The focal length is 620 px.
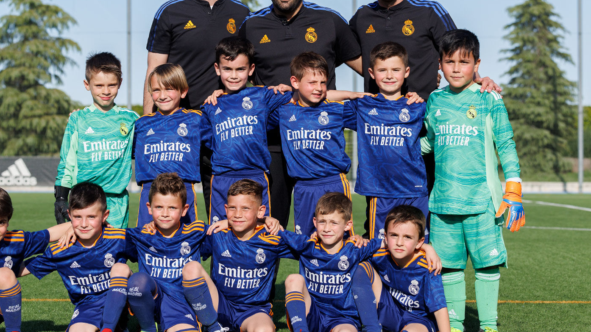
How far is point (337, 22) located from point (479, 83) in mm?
1009

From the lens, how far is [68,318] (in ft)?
13.3

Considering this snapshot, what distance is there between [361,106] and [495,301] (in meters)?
1.38

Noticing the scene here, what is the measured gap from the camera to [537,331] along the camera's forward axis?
12.8 feet

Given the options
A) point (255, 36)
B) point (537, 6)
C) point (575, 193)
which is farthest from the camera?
point (537, 6)

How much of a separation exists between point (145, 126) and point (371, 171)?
1.45m

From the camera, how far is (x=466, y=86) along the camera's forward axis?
12.2 ft

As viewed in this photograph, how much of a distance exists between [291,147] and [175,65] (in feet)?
3.04

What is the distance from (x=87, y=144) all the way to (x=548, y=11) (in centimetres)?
2518

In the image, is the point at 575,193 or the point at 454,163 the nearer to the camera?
the point at 454,163

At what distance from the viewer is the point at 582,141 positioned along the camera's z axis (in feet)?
66.3

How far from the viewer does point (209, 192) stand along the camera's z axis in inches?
166

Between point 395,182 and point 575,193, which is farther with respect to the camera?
point 575,193

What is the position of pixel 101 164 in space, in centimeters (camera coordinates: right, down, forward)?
(-122, -1, 385)

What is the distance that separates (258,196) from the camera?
353 cm

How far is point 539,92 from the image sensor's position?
976 inches

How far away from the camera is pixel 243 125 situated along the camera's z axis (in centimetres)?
378

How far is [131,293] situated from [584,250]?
5.90m

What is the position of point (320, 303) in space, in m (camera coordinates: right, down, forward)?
(0.14, 0.79, 3.59)

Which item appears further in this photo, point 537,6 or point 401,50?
point 537,6

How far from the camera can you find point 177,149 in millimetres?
3832

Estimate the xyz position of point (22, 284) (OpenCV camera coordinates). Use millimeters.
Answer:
(-2308, 1002, 5137)

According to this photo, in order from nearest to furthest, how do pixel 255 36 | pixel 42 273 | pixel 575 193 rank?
pixel 42 273, pixel 255 36, pixel 575 193
